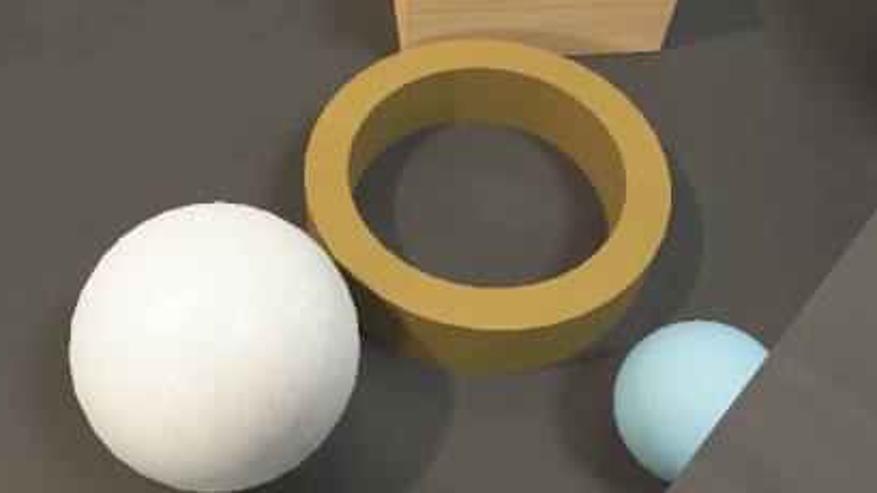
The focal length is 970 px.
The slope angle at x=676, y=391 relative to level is 35°.
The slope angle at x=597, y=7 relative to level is 90°.
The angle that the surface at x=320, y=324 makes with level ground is 51°.
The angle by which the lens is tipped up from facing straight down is 33°.
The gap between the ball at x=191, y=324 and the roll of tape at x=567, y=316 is 0.8 cm.
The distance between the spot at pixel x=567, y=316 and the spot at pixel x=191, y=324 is 9.7 cm.
